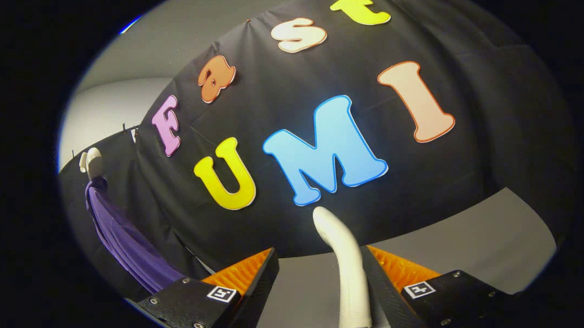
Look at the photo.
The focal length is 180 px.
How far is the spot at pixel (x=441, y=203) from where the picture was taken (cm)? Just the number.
39.9
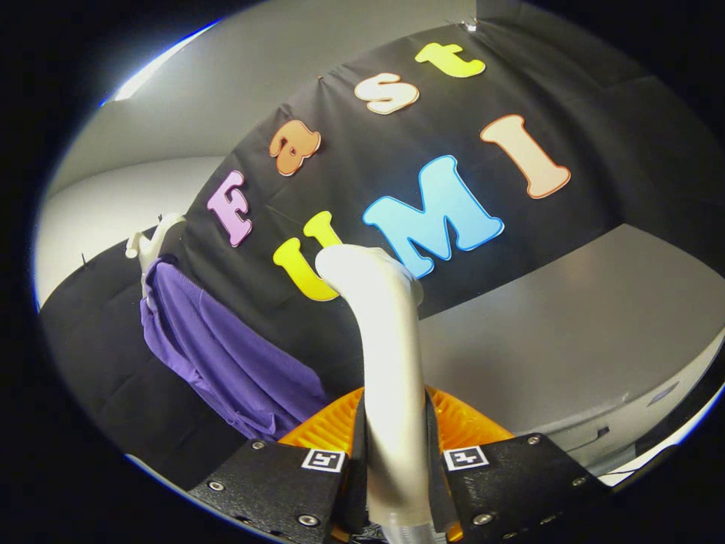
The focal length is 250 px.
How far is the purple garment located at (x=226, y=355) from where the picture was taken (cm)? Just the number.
31.4
